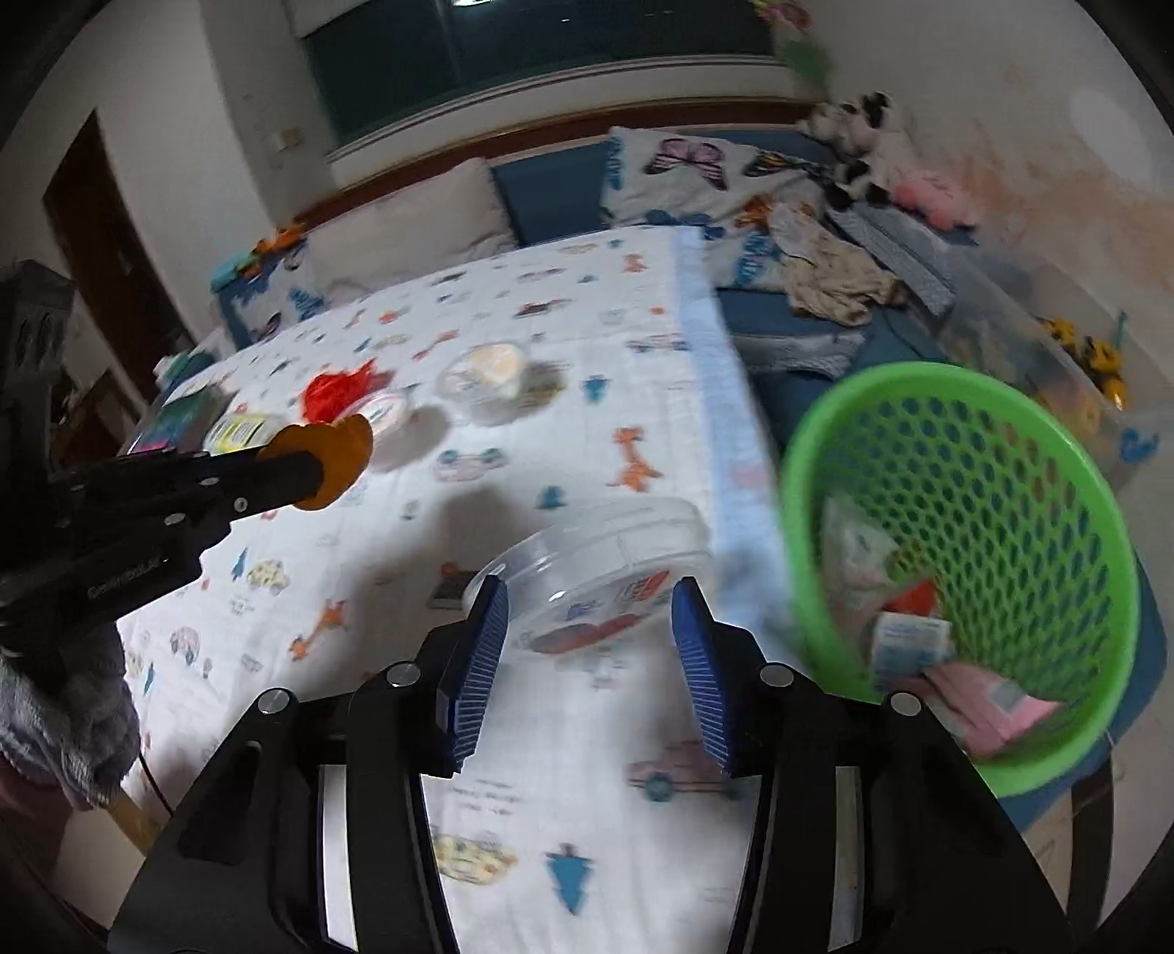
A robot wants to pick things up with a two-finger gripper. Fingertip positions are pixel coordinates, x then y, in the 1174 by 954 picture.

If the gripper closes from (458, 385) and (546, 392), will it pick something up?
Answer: Yes

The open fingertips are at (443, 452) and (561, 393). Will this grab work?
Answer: No

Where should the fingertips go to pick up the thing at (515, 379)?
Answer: [[436, 420], [547, 371]]

